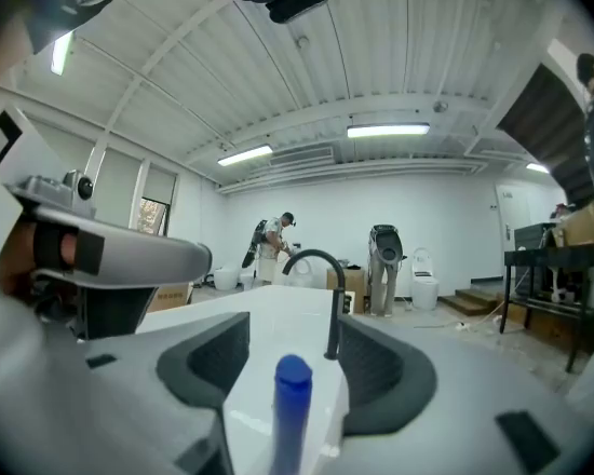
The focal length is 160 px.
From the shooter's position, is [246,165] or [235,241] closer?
[246,165]

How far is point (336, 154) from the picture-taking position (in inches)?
120.32

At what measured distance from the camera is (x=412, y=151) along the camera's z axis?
2.587 metres

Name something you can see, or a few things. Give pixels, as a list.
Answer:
- bottle [292, 421]

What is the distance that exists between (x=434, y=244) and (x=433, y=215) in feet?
1.814

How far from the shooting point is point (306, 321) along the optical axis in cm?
94.9

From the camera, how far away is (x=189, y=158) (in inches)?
110.11

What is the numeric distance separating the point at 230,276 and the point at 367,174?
3.625 metres

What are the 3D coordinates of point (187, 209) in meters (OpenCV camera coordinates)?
(-2.501, -0.632, 3.276)

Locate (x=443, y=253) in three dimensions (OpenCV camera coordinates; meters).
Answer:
(2.733, 0.293, 2.467)

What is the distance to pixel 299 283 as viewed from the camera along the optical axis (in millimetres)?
2795

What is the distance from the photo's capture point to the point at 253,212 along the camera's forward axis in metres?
4.013

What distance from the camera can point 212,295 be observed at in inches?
116.62

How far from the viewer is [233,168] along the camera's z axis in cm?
356.9

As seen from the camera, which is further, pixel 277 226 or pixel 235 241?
pixel 235 241

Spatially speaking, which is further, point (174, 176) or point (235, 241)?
point (235, 241)

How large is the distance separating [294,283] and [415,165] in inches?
120.32

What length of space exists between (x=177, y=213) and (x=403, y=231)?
4.647 m
